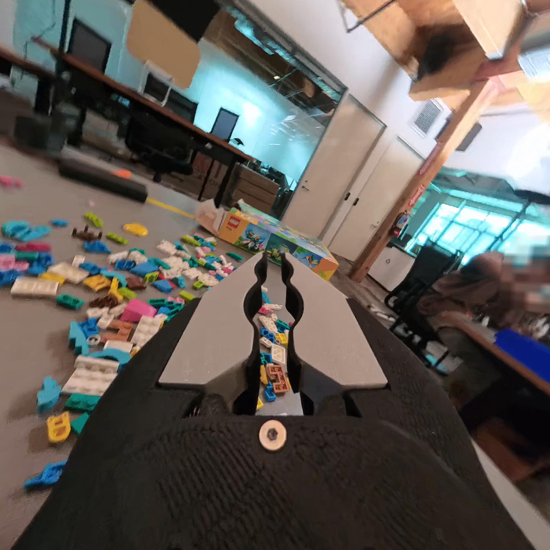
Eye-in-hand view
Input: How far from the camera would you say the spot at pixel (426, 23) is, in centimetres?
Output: The spot at pixel (426, 23) sits about 312.7 centimetres away.
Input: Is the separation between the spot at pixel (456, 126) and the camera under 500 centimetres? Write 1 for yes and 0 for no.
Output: 1
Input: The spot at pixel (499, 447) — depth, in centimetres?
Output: Roughly 117.4 centimetres from the viewpoint.
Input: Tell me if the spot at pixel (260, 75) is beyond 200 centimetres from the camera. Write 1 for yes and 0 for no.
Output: 1
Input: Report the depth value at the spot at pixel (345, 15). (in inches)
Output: Estimated at 121.2 inches.
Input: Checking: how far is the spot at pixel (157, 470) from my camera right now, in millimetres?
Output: I'd say 45 millimetres.
